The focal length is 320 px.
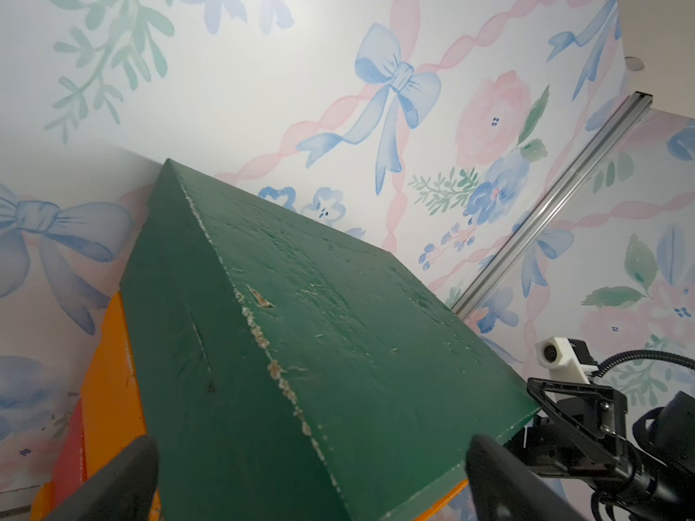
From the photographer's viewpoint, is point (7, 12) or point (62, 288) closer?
point (7, 12)

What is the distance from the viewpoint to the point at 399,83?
39.6 centimetres

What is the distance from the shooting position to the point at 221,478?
0.128 metres

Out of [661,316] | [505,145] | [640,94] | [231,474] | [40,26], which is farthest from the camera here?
[640,94]

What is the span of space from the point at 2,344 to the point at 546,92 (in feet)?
2.537

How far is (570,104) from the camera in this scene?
61.0 cm

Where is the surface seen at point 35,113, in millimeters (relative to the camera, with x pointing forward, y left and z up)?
(221, 234, 103)

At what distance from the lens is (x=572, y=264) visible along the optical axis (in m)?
0.700

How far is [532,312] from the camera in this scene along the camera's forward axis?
73.3 centimetres

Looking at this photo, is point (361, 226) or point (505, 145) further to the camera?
point (505, 145)

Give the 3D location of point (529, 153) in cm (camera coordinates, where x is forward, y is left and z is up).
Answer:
(63.3, -32.8, 18.3)

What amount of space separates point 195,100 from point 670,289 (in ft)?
2.566

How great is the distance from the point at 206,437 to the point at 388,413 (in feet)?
0.269

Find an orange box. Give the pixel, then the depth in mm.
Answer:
[106,394], 239 mm

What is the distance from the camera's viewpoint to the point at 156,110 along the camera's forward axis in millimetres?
265

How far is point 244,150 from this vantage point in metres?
0.331

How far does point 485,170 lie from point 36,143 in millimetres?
596

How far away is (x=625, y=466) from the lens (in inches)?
12.74

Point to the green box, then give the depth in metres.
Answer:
[310, 319], 0.169 metres
